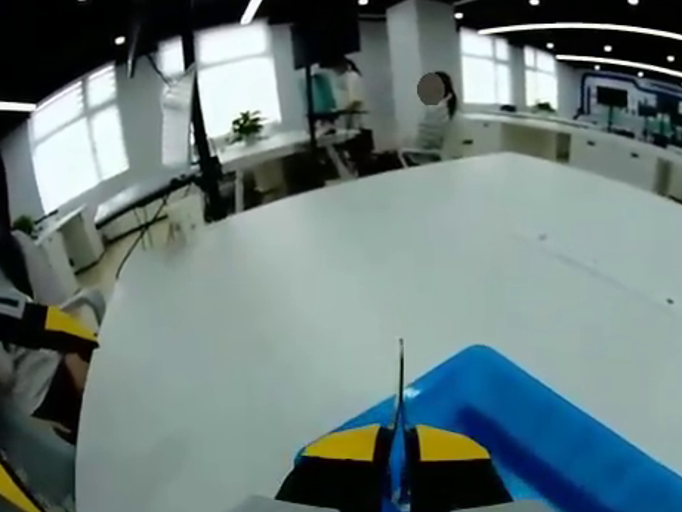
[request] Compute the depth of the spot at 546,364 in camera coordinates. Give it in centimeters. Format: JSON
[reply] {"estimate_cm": 18.9}
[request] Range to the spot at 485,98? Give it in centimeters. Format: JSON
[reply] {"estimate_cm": 466.0}
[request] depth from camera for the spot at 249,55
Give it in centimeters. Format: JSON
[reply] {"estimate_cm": 350.3}
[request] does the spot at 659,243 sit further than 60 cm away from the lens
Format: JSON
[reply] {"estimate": false}
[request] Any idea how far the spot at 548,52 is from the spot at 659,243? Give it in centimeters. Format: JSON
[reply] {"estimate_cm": 657.1}
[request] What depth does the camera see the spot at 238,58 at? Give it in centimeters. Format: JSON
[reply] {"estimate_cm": 346.8}
